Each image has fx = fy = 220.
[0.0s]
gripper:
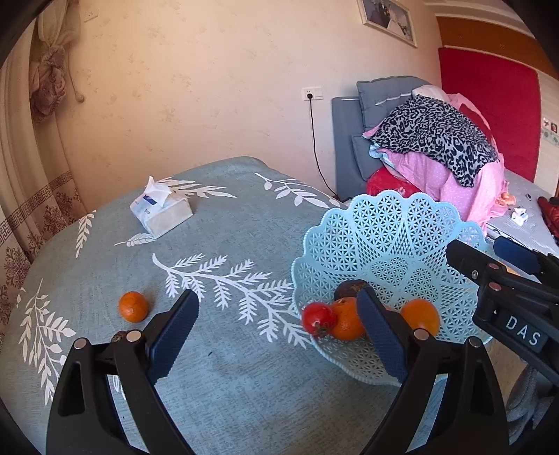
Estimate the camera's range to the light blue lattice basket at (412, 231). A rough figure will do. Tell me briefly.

Roughly 9 inches from the viewpoint.

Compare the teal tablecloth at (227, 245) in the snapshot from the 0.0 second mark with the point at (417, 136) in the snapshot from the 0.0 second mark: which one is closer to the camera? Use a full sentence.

The teal tablecloth at (227, 245) in the snapshot from the 0.0 second mark is closer.

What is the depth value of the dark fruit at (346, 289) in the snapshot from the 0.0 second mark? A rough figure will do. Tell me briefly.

I'd say 8 inches.

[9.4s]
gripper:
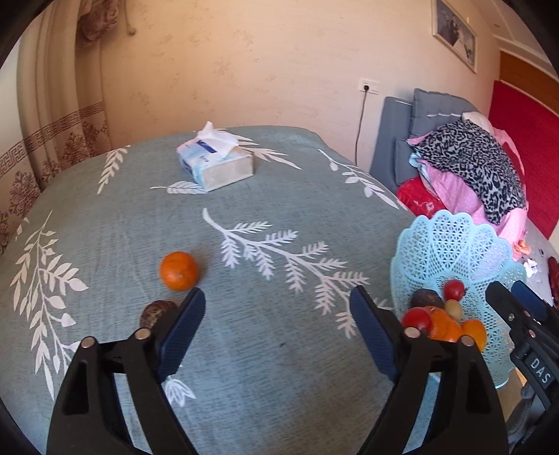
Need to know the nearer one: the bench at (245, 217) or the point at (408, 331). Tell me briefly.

Pretty sure it's the point at (408, 331).

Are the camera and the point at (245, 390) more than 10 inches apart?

No.

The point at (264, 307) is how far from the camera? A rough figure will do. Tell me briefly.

I'd estimate 8 inches.

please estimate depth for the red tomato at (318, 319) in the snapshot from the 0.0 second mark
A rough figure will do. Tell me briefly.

Roughly 6 inches.

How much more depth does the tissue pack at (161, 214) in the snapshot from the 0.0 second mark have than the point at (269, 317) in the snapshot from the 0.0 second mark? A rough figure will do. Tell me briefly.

That's about 5 inches.

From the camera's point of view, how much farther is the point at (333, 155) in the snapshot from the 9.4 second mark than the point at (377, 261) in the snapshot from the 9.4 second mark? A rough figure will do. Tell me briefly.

By about 9 inches.

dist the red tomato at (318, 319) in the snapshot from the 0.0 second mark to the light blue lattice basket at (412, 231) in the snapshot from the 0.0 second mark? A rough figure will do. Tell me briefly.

I'd say 7 inches.

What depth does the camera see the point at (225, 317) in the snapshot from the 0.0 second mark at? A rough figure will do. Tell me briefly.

Its depth is about 9 inches.

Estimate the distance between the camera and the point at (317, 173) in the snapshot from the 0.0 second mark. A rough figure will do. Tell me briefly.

Looks like 62 inches.

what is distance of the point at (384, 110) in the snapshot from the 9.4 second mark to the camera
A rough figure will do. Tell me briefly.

It's about 48 inches away.

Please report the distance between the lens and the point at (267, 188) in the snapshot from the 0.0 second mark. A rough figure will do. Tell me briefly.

Its depth is about 18 inches.

